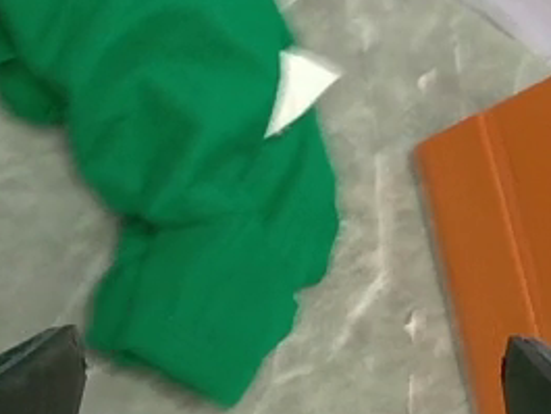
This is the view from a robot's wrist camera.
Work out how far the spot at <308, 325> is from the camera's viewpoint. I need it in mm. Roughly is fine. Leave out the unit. 503
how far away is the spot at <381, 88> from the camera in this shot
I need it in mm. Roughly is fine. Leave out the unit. 606
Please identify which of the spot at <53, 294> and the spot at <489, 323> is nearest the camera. spot at <53, 294>
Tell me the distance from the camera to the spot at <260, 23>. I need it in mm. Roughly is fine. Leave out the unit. 482
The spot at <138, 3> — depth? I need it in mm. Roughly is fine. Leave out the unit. 432
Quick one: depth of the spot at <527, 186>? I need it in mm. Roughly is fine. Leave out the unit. 515
